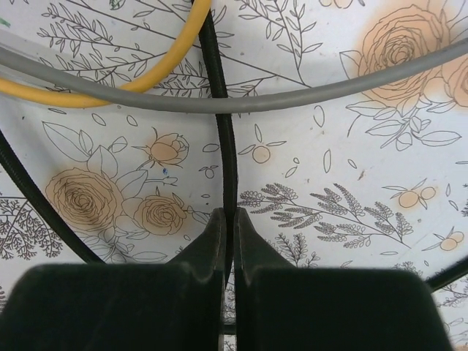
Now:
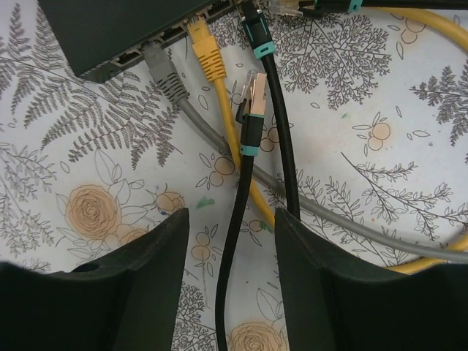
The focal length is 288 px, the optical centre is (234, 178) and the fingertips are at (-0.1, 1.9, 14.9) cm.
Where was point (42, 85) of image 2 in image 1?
out of view
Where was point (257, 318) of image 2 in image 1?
[64, 164]
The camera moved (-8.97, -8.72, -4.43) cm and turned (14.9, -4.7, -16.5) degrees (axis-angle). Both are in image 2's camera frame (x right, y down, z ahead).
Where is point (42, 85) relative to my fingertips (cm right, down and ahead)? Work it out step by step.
Same point in image 1: out of view, so can't triangulate
Depth by eye ≈ 18.6 cm
Right of the camera ≈ -12.6 cm
Down from the camera ≈ -6.1 cm
Offset = (right, down, depth) - fingertips = (-12.6, -6.1, 18.6) - (-0.1, 1.9, 14.9) = (-12.5, -8.0, 3.7) cm
Would closing now pinch that exact spot? no
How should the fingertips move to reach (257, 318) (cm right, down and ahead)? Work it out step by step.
Same point in image 1: (64, 164)
Lens distortion: small
Without the rotation = (64, 164) rotated by (-14.9, 4.7, 16.5) degrees = (94, 195)
Disparity in x = 94 - 257 = -163 px
Pixels from centre = 94 - 234 = -140 px
Depth = (focal length · move right - pixels from centre · move ahead) / disparity = (288 · (-8.97) - (-140) · (-4.43)) / (-163) = (-2583.36 - 620.2) / (-163) = -3203.56 / (-163) = 19.7 cm
Right of the camera = (x - centre x) · depth / focal length = (257 - 234) · 19.7 / 288 = 1.6 cm
Down from the camera = (y - centre y) · depth / focal length = (318 - 178) · 19.7 / 288 = 9.6 cm
Offset = (right, down, depth) - fingertips = (1.6, 9.6, 19.7) - (-0.1, 1.9, 14.9) = (1.7, 7.7, 4.8) cm
Would closing now pinch that exact spot? no
